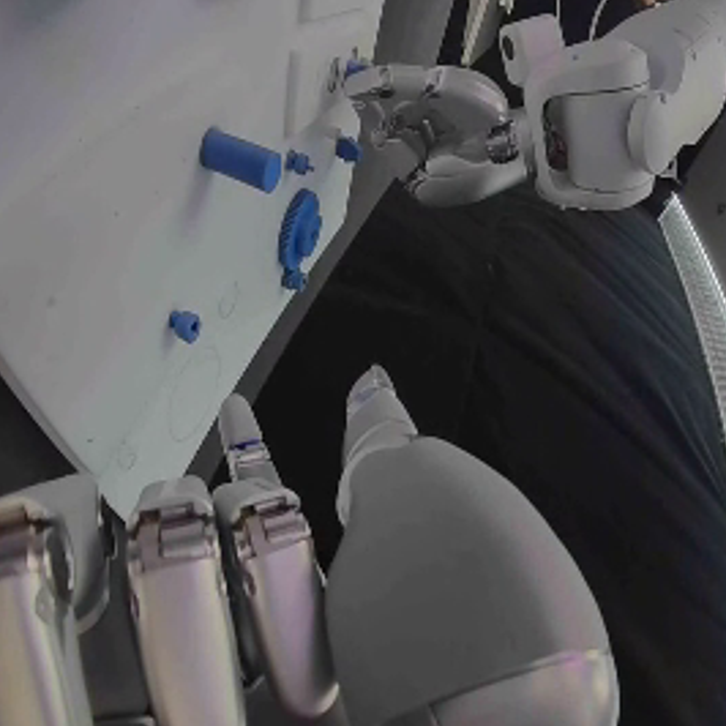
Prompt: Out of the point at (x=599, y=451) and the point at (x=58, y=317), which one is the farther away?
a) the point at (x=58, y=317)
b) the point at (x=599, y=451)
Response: b)

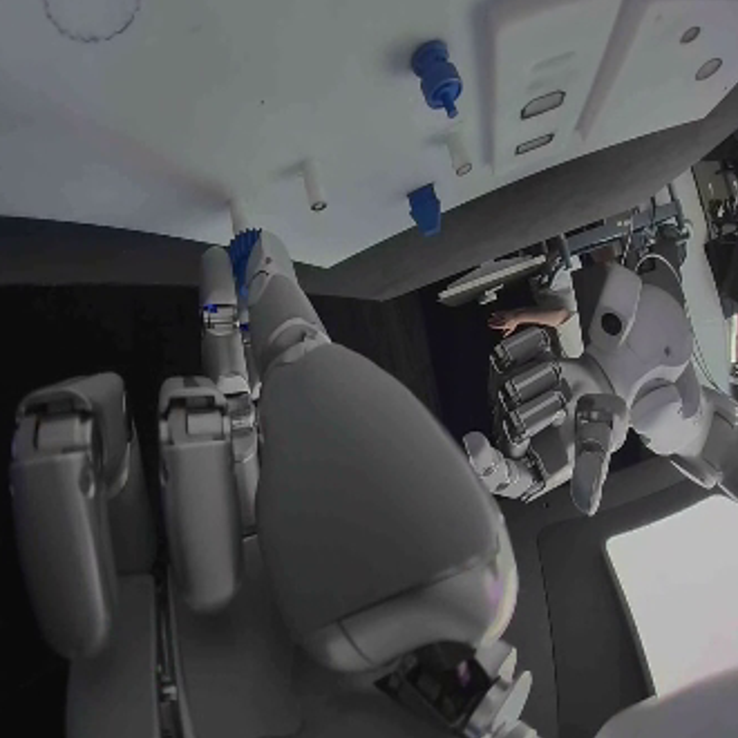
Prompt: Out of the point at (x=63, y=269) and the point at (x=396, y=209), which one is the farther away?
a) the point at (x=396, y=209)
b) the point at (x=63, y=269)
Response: a)

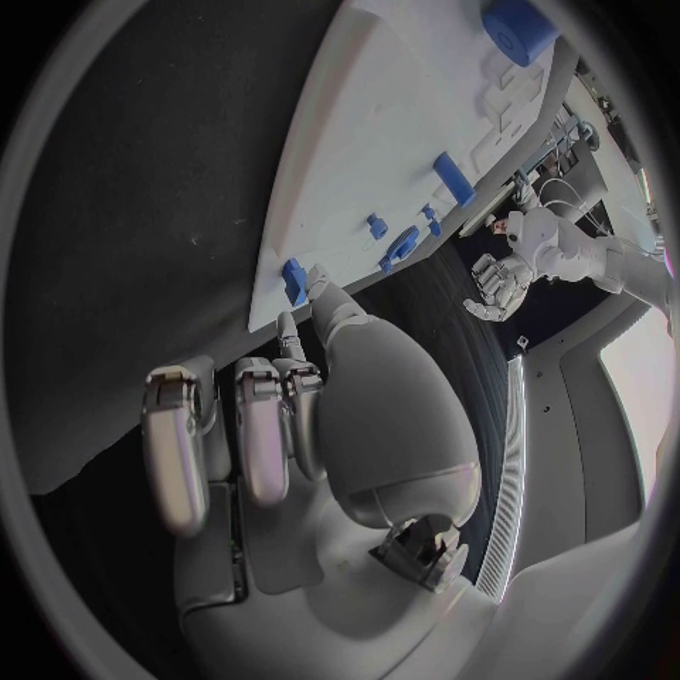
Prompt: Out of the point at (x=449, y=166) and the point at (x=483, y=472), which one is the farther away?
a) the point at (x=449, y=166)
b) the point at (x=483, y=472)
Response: b)

